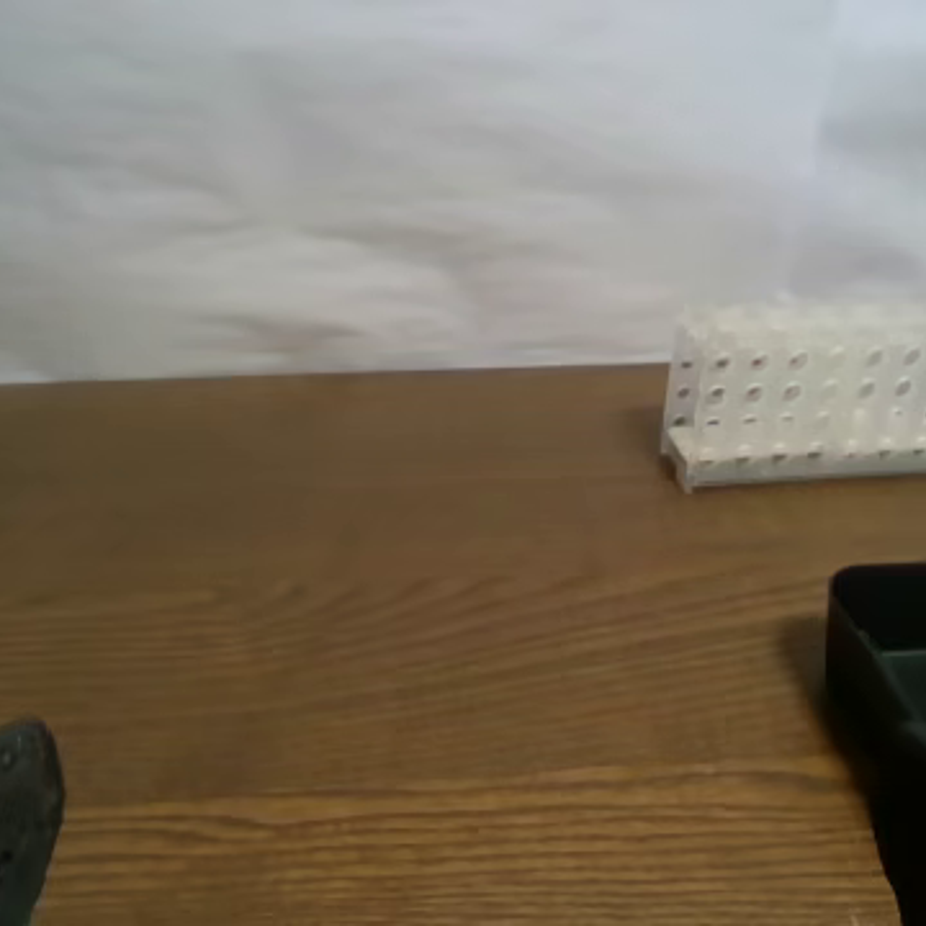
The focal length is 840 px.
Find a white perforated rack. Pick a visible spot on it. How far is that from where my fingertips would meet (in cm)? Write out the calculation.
Where the fingertips would meet: at (463, 773), depth: about 9.7 cm
White perforated rack: at (819, 389), depth: about 46.2 cm
Forward = object depth - fingertip depth = 46.2 - 9.7 = 36.5 cm
Right of the fingertips: about 19.8 cm
Down from the fingertips: about -7.8 cm
Total distance = sqrt(forward^2 + right^2 + down^2) = sqrt(36.5^2 + 19.8^2 + (-7.8)^2) = 42.3 cm
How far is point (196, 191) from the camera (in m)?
0.57
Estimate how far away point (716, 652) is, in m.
0.37
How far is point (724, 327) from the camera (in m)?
0.46
